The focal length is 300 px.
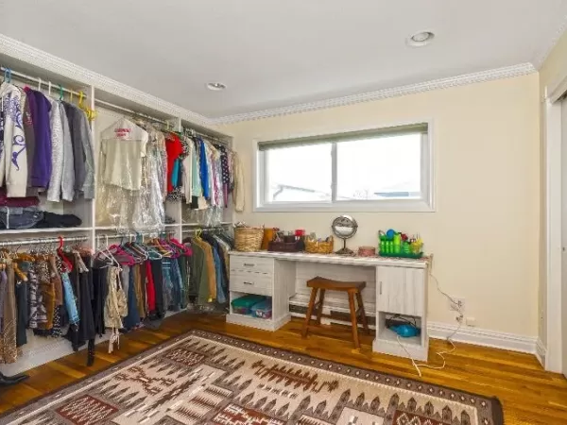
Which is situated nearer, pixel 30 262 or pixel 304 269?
pixel 30 262

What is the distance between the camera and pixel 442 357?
229 centimetres

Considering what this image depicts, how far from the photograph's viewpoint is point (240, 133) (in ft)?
12.5

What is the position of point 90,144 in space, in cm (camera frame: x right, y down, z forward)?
(-149, -53, 243)

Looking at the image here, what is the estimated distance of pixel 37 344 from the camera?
2.38 m

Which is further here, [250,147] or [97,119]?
[250,147]

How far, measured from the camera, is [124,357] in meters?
2.44

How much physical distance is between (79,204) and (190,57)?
1.49m

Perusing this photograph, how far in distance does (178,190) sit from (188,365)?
1.56 m

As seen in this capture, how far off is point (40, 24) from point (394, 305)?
10.2 ft

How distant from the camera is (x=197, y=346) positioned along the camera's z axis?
2.60m

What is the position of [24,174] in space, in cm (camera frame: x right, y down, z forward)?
(-165, -25, 203)

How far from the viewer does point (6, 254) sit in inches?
81.9

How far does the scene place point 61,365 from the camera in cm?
235

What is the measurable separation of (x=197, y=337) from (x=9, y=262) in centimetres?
148

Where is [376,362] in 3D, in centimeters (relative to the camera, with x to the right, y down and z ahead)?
(72, 115, 226)

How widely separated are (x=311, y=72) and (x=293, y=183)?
1336 millimetres

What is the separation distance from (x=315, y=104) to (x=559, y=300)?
2.71m

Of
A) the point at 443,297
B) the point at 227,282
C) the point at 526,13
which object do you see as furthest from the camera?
the point at 227,282

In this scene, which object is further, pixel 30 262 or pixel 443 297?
pixel 443 297

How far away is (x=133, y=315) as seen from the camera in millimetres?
2545

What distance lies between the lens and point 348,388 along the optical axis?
1.91 metres

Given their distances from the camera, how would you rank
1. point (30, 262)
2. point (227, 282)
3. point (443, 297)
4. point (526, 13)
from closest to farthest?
point (526, 13) < point (30, 262) < point (443, 297) < point (227, 282)
